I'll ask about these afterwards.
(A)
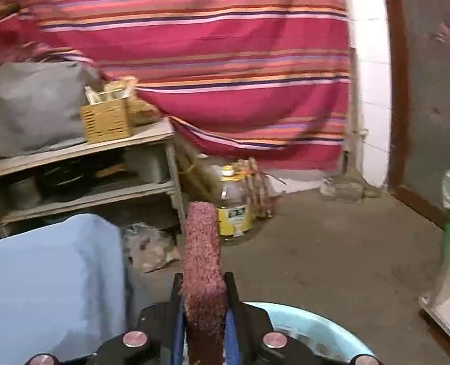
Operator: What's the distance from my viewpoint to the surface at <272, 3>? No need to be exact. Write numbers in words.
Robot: One hundred twenty-three centimetres
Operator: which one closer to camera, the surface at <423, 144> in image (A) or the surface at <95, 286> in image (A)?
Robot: The surface at <95, 286> in image (A)
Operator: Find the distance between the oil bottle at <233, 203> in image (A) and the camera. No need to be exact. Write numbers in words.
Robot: One hundred twenty-seven centimetres
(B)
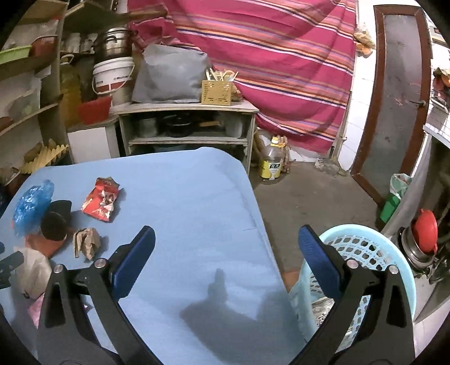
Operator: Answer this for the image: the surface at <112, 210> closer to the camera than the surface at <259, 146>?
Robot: Yep
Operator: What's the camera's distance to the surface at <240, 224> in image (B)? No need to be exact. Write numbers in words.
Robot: Twenty-seven centimetres
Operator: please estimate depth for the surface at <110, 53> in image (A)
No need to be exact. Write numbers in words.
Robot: One hundred fifteen centimetres
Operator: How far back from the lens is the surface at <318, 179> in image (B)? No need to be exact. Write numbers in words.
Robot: One hundred thirty-five centimetres
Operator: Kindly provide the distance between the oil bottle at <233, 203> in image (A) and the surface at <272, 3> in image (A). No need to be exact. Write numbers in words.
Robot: Ninety-six centimetres
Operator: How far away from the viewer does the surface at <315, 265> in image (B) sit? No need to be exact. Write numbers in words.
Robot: Eight centimetres
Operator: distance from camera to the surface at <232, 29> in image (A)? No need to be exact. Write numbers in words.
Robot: One hundred twenty-four centimetres
